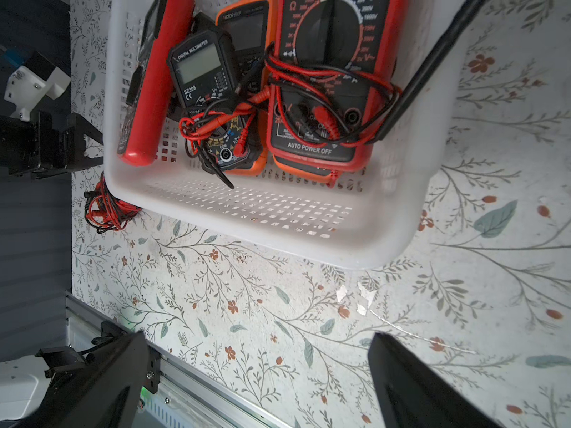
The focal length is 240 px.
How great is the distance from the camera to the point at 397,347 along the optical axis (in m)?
0.085

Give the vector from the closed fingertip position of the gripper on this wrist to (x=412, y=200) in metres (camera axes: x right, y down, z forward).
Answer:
(0.081, -0.056, 0.050)

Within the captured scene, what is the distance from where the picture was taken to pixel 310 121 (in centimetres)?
18.7

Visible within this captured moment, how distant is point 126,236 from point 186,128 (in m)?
0.329

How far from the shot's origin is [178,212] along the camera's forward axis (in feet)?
0.772

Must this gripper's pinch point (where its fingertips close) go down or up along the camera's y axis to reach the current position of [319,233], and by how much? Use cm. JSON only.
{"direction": "up", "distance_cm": 3.6}

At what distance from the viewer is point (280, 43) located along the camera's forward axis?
18.6 centimetres

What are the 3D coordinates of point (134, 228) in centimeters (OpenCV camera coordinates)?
(-29.7, 2.7, 44.3)

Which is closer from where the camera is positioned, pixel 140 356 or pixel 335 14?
pixel 140 356

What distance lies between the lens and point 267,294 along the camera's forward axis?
0.318 metres

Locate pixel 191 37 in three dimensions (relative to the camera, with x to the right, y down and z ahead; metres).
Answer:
(-0.090, -0.155, 0.215)

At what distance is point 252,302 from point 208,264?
0.297 ft

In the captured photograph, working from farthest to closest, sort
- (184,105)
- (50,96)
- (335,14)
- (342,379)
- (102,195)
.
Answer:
(102,195) → (50,96) → (342,379) → (184,105) → (335,14)

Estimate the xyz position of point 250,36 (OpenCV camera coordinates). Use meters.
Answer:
(-0.039, -0.183, 0.260)

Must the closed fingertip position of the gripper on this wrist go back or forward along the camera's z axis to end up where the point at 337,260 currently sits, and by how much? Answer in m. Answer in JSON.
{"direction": "forward", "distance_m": 0.070}

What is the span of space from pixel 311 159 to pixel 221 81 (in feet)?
0.371

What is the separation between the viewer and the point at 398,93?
0.593 feet

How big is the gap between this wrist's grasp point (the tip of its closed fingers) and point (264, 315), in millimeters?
238

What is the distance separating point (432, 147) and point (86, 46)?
0.724 meters

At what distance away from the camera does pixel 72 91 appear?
0.537 meters

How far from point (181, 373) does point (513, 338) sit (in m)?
0.433

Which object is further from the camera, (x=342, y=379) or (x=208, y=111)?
(x=342, y=379)

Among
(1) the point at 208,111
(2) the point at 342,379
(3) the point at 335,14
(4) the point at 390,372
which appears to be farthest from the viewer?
(2) the point at 342,379

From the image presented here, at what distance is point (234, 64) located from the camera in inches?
8.68

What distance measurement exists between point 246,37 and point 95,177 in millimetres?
471

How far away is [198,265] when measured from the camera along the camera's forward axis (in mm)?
372
